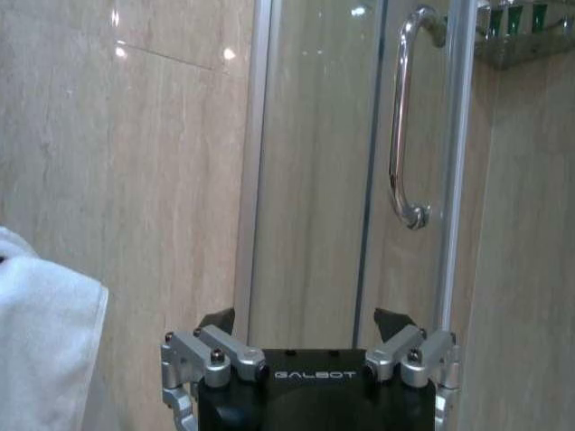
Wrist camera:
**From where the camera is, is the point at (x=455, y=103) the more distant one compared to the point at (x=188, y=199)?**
no

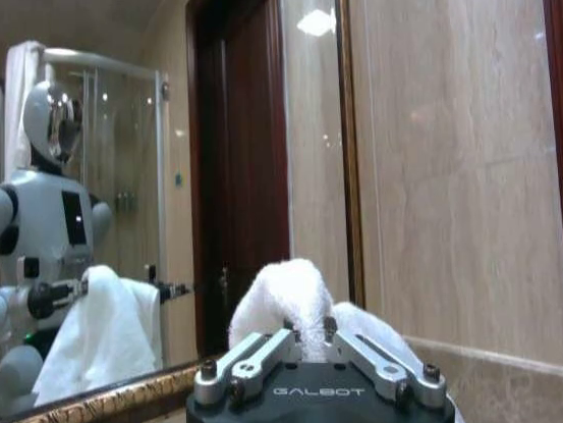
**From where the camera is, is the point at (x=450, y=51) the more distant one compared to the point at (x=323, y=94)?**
no

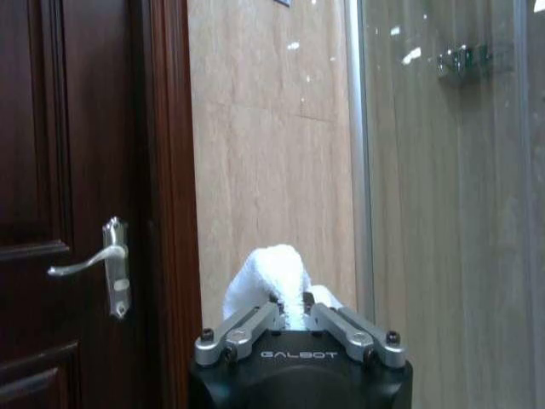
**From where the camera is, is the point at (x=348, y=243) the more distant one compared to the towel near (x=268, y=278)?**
yes

